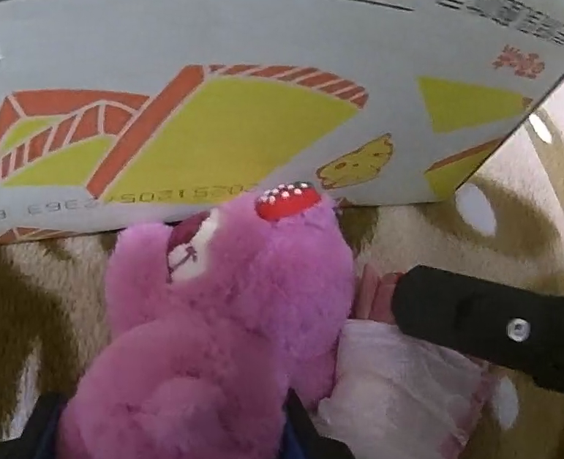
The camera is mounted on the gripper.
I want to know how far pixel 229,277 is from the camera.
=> 10.3 centimetres
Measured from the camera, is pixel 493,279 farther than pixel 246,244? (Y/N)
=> Y
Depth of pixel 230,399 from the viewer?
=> 8.7 centimetres
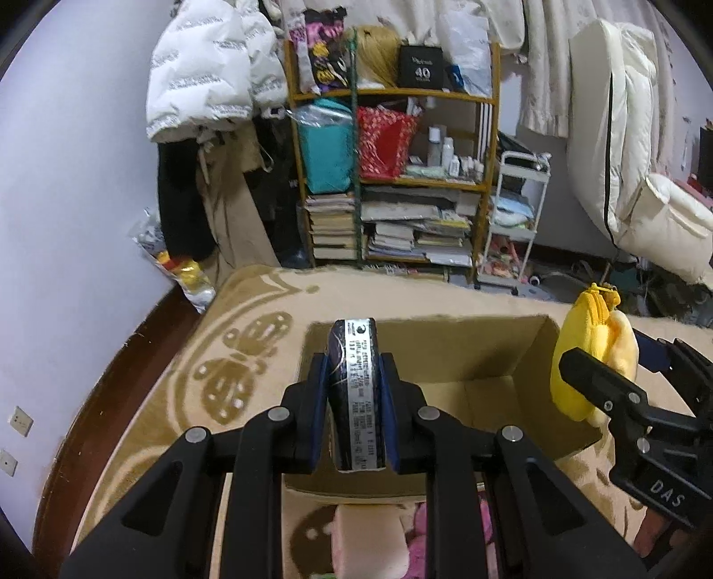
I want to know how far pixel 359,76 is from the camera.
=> 72.3 centimetres
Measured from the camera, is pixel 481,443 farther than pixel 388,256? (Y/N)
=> N
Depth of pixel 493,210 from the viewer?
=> 86.6 centimetres
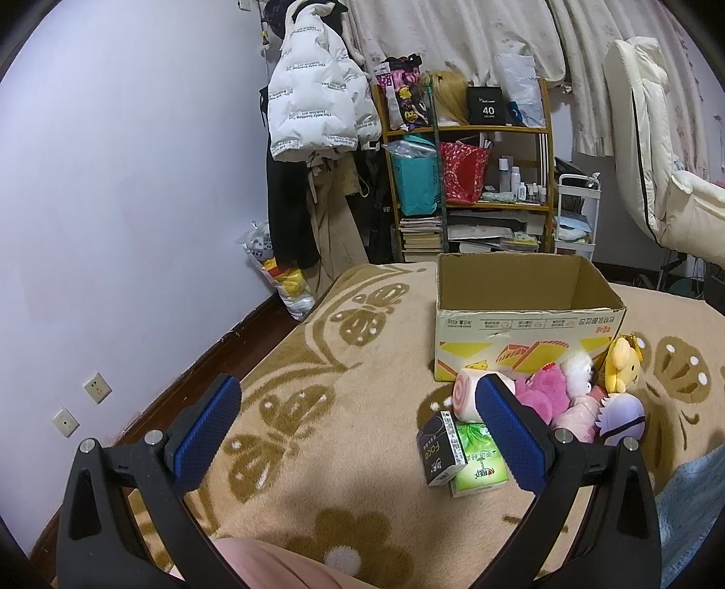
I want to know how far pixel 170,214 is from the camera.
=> 84.6 centimetres
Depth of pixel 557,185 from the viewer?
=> 82.2 centimetres
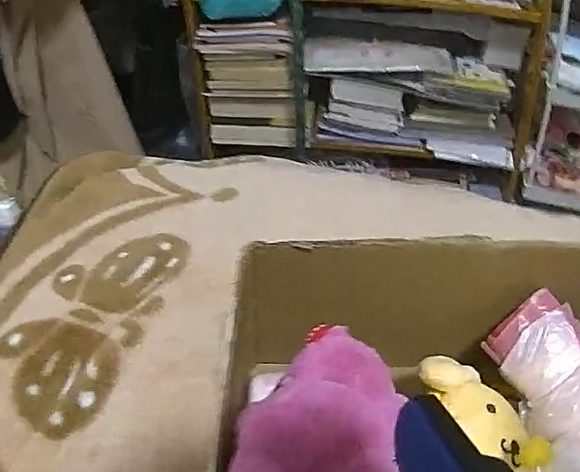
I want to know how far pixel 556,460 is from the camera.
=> 21.7 centimetres
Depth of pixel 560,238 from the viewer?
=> 45.1 centimetres
